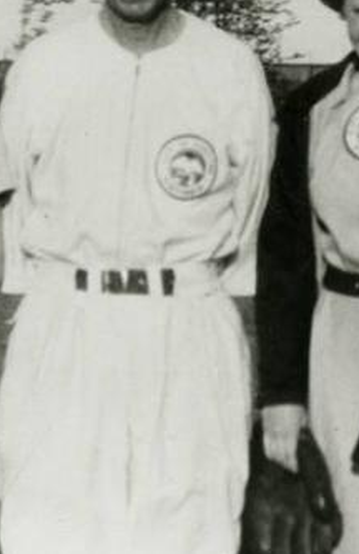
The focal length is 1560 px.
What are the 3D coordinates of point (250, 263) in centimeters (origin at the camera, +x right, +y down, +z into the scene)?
(17, -3, 372)

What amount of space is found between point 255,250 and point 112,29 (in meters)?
0.62

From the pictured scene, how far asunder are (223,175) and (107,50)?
392 millimetres

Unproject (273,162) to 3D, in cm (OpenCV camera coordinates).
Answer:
(22, -27, 370)

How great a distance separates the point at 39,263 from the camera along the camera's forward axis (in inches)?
144

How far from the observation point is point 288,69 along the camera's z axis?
3149cm

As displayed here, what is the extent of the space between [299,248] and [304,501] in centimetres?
59

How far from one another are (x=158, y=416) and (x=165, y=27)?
89 cm

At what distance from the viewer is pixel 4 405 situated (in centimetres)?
365

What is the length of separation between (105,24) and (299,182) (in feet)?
1.91

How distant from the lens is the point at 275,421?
12.1 ft

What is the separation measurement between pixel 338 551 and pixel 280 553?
0.46 feet

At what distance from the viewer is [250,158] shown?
3609 millimetres

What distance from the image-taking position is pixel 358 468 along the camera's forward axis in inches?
141

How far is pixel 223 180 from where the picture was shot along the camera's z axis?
358 cm

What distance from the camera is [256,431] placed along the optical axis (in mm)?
3840

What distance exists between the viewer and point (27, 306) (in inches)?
144

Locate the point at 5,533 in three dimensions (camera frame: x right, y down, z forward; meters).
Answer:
(-0.41, 0.60, 3.63)
